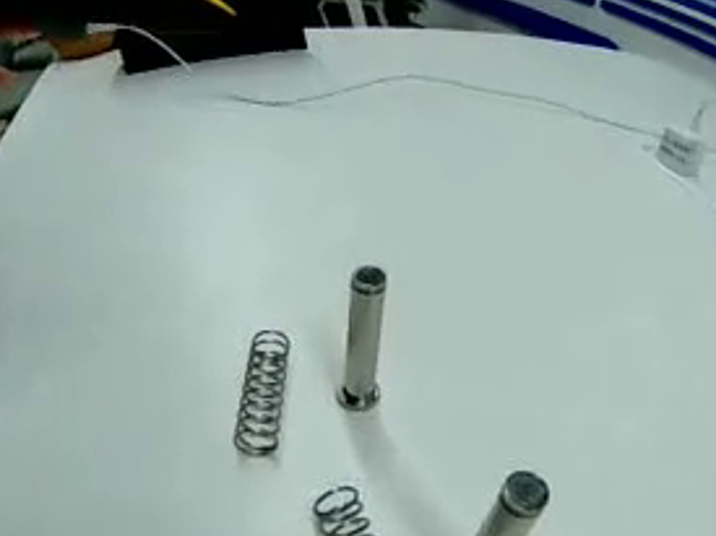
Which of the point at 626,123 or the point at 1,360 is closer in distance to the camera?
the point at 1,360

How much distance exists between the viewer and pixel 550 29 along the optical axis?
116.22 inches

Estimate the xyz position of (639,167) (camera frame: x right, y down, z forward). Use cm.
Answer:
(24.4, -9.6, 43.4)

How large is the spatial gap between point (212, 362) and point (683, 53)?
2654 mm

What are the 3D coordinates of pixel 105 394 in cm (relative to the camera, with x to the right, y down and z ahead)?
(-10.1, 4.7, 19.8)

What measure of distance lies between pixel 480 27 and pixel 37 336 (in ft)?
13.123

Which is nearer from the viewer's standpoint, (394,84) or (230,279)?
(230,279)

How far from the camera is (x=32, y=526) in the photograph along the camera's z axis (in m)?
0.147

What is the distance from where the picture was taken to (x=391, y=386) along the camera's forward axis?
0.212 meters

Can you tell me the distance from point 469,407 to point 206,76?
48.3cm

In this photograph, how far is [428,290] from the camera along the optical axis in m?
0.265

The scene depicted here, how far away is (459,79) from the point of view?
0.586 metres

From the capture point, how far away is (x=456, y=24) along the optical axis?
394.2cm

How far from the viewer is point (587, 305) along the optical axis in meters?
0.264

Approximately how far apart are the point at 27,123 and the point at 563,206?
0.483 meters

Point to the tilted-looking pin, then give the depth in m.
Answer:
(493, 534), 0.117 m

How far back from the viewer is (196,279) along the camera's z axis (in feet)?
0.854

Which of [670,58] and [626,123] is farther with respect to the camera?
[670,58]
